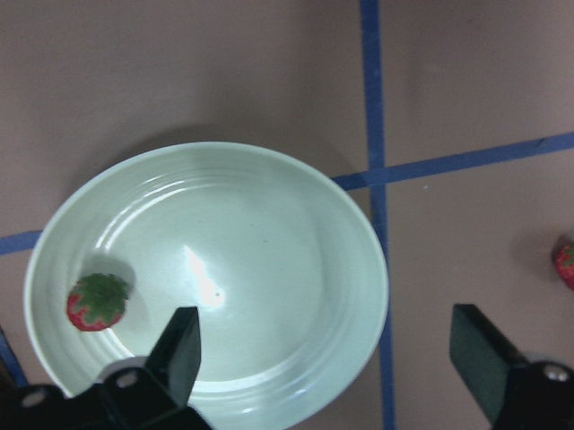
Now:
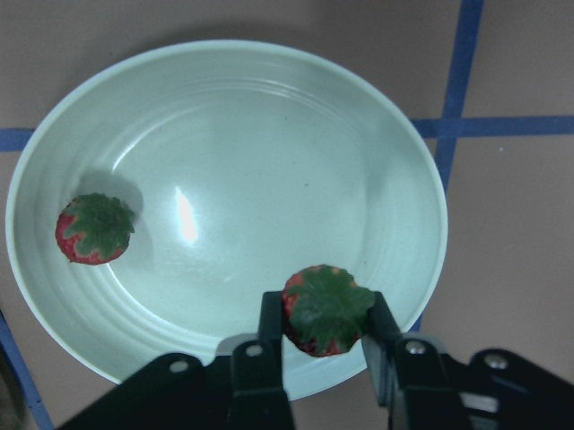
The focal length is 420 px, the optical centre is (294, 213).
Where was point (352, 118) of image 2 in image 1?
[290, 184]
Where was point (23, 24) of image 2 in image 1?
[28, 152]
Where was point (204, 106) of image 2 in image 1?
[172, 192]
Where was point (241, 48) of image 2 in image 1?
[191, 148]
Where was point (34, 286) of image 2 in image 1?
[52, 356]
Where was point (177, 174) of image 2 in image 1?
[159, 247]
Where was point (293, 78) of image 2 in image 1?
[237, 162]
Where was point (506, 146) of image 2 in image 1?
[428, 185]
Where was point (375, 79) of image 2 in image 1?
[306, 150]
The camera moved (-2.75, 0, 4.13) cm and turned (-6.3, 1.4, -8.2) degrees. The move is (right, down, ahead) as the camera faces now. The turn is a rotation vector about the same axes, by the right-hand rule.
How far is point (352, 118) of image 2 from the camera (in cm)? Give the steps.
In image 1: (290, 184)
Lens distortion: small
With the camera's turn undone = (290, 184) rotated by (6.3, -1.4, 8.2) degrees = (287, 136)
Disparity in x = 287 - 352 = -65 px
Pixels from centre = 287 - 294 = -7 px
Depth = (focal length · move right - pixels from centre · move ahead) / disparity = (420 · (-2.75) - (-7) · 4.13) / (-65) = (-1155 - (-28.91)) / (-65) = -1126.09 / (-65) = 17.3 cm
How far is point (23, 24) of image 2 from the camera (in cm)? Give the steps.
In image 1: (28, 152)
Lens distortion: small
With the camera's turn undone = (28, 152) rotated by (6.3, -1.4, 8.2) degrees = (21, 62)
Disparity in y = 62 - 24 = 38 px
Pixels from centre = 62 - 213 = -151 px
Depth = (focal length · move down - pixels from centre · move ahead) / disparity = (420 · 0 - (-151) · 4.13) / 38 = (0 - (-623.63)) / 38 = 623.63 / 38 = 16.4 cm
